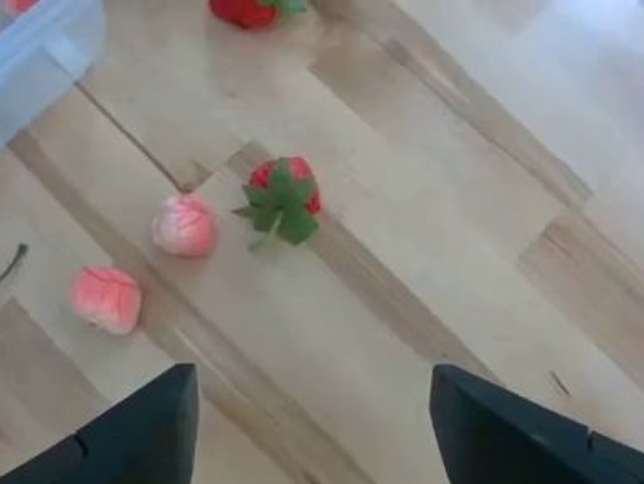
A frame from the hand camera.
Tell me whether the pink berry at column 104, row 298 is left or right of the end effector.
left
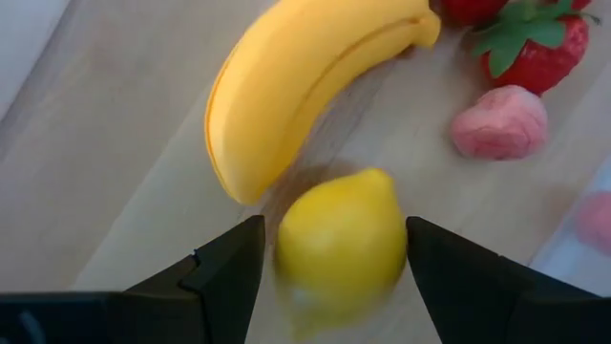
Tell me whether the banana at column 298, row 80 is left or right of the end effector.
left
